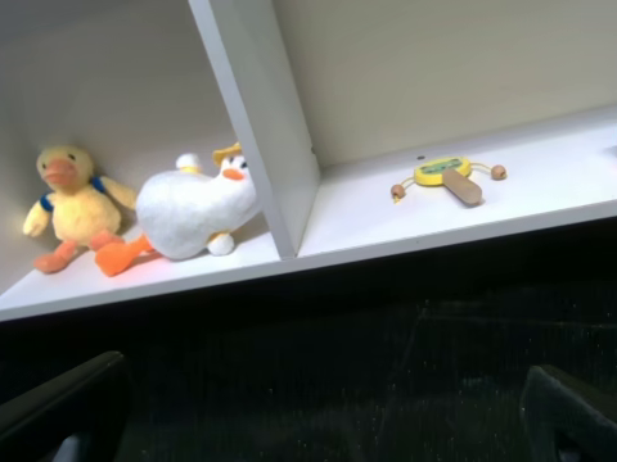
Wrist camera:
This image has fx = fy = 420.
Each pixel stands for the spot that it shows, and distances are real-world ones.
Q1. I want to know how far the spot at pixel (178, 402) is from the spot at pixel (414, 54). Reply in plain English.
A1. The vector from the spot at pixel (178, 402) to the spot at pixel (414, 54) has a length of 15.5 inches.

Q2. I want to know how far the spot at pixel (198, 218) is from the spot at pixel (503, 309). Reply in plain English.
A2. The vector from the spot at pixel (198, 218) to the spot at pixel (503, 309) has a length of 10.1 inches.

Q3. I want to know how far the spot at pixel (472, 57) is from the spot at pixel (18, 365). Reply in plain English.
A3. The vector from the spot at pixel (472, 57) to the spot at pixel (18, 365) has a length of 23.3 inches.

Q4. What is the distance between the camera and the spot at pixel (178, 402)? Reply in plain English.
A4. The spot at pixel (178, 402) sits 13.9 inches from the camera.

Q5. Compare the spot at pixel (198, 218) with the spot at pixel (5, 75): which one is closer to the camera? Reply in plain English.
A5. Between the spot at pixel (5, 75) and the spot at pixel (198, 218), the nearer to the camera turns out to be the spot at pixel (198, 218).

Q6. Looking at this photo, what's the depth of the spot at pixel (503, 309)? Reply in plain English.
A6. The camera is separated from the spot at pixel (503, 309) by 12.9 inches.

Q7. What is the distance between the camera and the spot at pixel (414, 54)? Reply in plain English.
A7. The spot at pixel (414, 54) is at a depth of 16.6 inches.

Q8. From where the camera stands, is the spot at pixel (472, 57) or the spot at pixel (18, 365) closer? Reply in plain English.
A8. Between the spot at pixel (472, 57) and the spot at pixel (18, 365), the one closer to the camera is the spot at pixel (472, 57).

